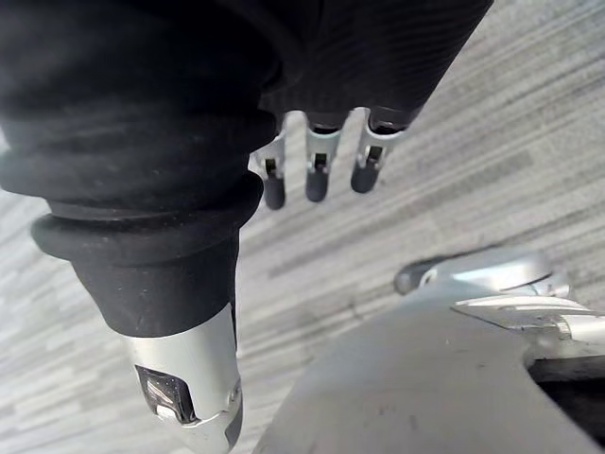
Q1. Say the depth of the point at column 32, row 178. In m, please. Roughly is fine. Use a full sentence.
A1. The point at column 32, row 178 has a depth from the camera of 0.05 m.

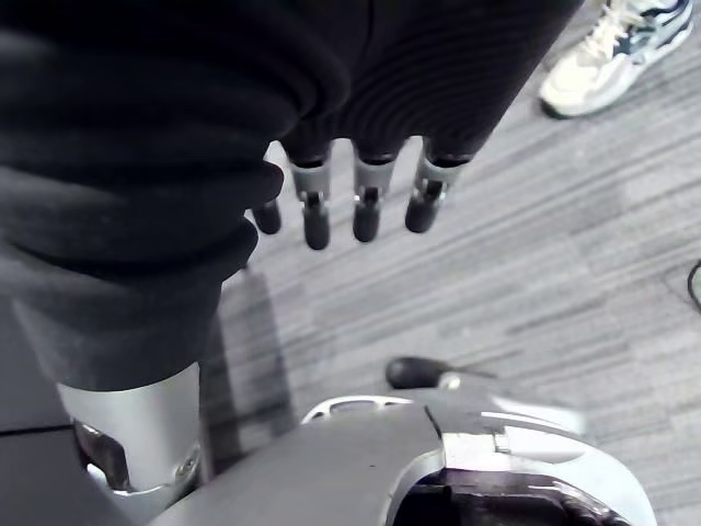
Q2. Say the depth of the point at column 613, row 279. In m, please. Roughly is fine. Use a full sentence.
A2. The point at column 613, row 279 has a depth from the camera of 0.47 m.

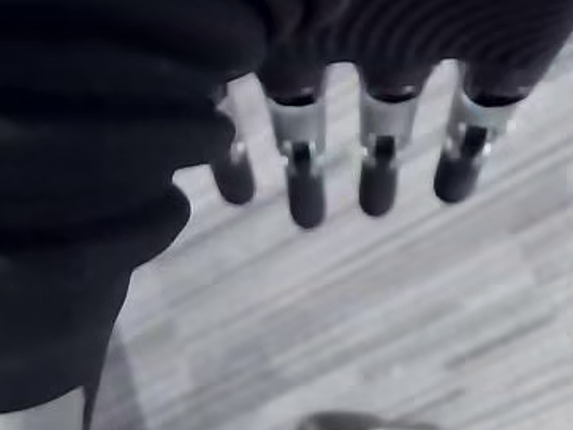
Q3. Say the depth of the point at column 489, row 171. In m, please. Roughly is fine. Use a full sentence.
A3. The point at column 489, row 171 has a depth from the camera of 0.55 m.

